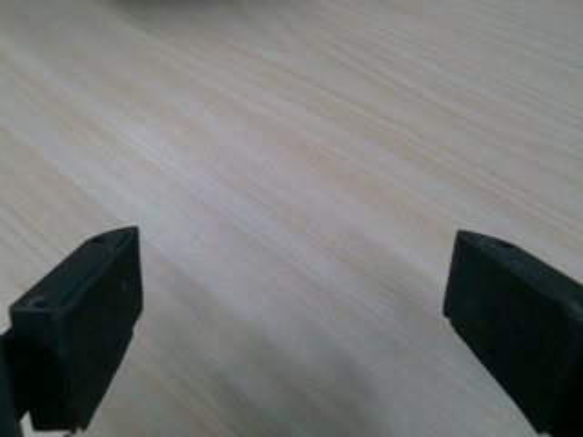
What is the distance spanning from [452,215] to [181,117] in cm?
12.6

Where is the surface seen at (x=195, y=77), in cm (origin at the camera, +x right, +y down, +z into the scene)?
(-4.8, -7.1, 19.5)

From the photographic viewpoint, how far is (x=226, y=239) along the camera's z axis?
150 millimetres

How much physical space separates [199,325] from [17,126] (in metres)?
0.122

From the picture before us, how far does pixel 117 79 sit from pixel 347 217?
5.09 inches

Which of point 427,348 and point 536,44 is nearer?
point 427,348

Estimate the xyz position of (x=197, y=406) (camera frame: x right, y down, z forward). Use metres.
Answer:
(-0.029, 0.058, 0.118)

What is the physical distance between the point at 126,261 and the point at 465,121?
0.601ft

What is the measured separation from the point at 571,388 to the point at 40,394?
0.286ft

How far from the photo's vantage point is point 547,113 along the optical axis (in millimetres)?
217

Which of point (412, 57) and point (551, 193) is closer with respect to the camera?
point (551, 193)

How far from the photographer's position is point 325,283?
0.480 ft

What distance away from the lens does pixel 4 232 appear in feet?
0.450

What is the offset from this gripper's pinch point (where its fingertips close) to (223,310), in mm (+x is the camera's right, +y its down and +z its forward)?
(-22, 25, 22)

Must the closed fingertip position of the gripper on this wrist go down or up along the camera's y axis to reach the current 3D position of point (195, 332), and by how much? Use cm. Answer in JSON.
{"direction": "down", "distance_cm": 3.2}

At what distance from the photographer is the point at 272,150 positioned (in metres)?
0.176

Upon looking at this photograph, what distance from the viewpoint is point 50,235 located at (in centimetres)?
13.9

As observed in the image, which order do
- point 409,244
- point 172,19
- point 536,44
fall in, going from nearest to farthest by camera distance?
1. point 409,244
2. point 172,19
3. point 536,44

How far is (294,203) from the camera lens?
163mm

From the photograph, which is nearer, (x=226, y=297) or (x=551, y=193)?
(x=226, y=297)

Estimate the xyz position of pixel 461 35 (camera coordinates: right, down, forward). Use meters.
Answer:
(0.101, -0.110, 0.246)

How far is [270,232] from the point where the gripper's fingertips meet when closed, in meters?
0.042

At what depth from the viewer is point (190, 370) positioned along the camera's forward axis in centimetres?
12.3

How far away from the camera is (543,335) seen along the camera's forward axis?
0.073 metres

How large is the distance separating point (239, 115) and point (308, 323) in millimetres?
101

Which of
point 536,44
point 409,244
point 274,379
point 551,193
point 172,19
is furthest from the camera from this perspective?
point 536,44

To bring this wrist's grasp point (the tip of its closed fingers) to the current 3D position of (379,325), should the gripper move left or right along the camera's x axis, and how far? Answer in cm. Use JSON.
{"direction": "right", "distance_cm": 3.2}
